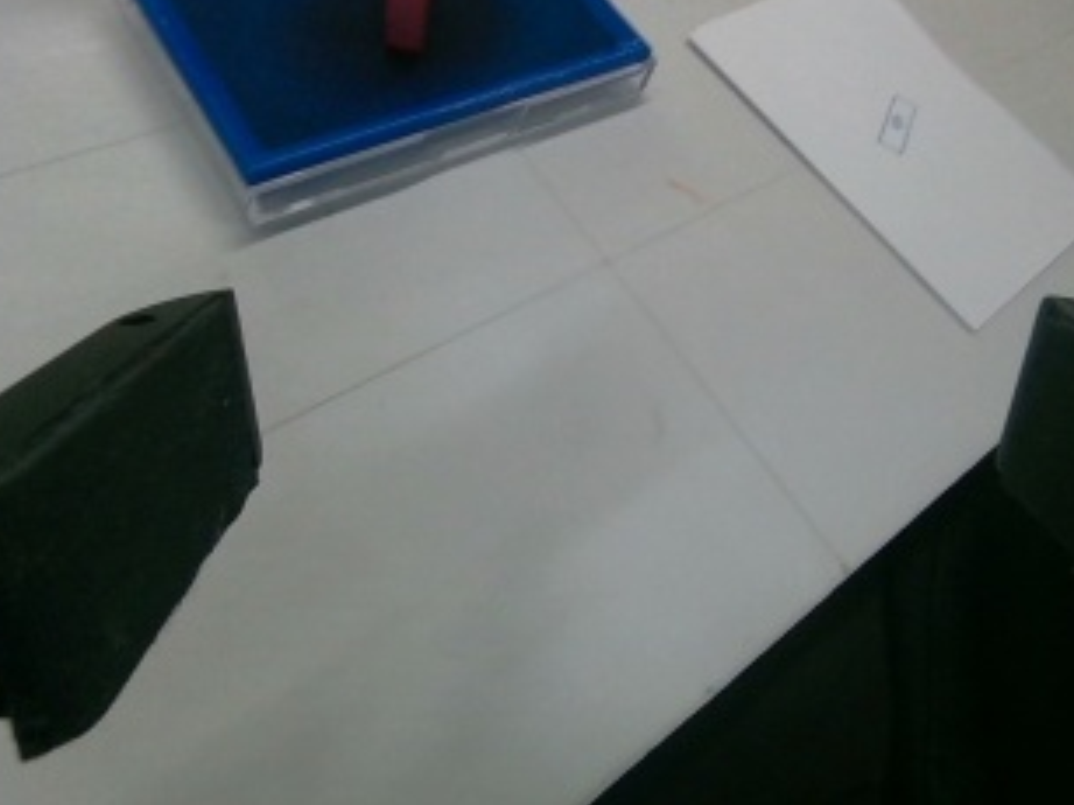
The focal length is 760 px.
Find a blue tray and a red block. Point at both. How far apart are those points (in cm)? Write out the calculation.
Blue tray: at (306, 96), depth ≈ 20.2 cm
Red block: at (411, 36), depth ≈ 21.4 cm
Offset across the image ≈ 3.3 cm
Depth offset = 21.4 - 20.2 = 1.2 cm
Straight-line distance = sqrt(offset across the image^2 + depth offset^2) = sqrt(3.3^2 + 1.2^2) = 3.5 cm
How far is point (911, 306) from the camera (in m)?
0.240
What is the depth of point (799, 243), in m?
0.240
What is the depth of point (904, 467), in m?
0.213
